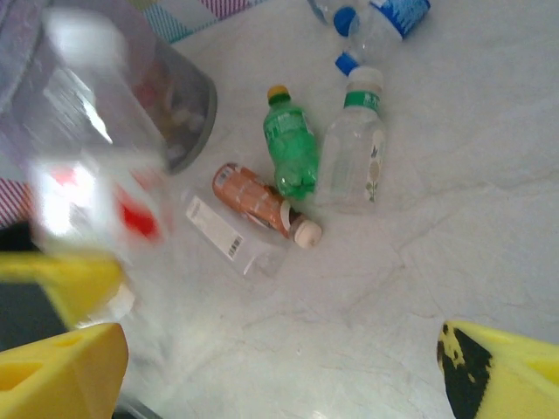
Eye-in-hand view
Grasp planning: width of the green bottle at (290,148)? Use centimetres. Answer in JSON. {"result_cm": 6}
Please tell me the depth of the amber bottle at (258,201) as seen from the camera. Use centimetres. Answer in JSON. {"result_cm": 43}
